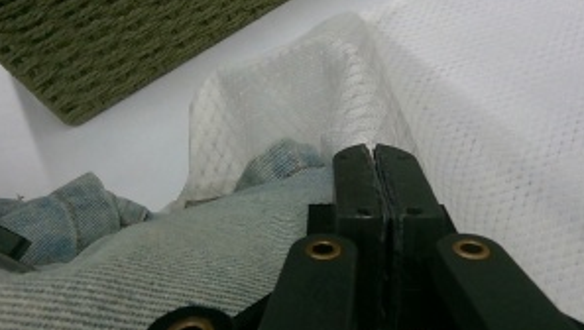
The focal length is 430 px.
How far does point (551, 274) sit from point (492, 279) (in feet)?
0.622

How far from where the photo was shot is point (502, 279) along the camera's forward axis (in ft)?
0.198

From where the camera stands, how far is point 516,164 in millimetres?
249

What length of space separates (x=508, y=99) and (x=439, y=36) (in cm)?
7.9

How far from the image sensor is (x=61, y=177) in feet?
1.125

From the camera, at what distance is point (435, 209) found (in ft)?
0.264

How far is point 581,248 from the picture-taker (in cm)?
21.4

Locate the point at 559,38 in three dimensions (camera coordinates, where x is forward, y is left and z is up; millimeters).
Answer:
(290, -195, 93)

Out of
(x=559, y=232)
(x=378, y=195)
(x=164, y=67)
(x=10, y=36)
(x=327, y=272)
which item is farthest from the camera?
(x=164, y=67)

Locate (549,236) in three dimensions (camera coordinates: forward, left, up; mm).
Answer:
(222, -141, -40)

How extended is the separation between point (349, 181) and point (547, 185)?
0.654 feet

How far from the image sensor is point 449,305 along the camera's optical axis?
0.063m

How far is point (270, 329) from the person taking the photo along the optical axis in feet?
0.181

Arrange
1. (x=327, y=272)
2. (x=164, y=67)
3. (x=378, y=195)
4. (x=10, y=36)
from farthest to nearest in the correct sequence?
(x=164, y=67), (x=10, y=36), (x=378, y=195), (x=327, y=272)

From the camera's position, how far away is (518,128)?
26.1 cm

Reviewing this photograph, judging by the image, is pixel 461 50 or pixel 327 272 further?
pixel 461 50

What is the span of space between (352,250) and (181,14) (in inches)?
12.92

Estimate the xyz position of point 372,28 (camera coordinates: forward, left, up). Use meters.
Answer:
(0.346, -0.067, 0.113)

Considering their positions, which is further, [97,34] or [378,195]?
[97,34]

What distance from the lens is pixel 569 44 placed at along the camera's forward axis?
285 millimetres

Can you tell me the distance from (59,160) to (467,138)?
308 mm

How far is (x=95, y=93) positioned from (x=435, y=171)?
273 millimetres

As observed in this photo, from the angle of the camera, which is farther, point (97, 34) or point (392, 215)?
point (97, 34)
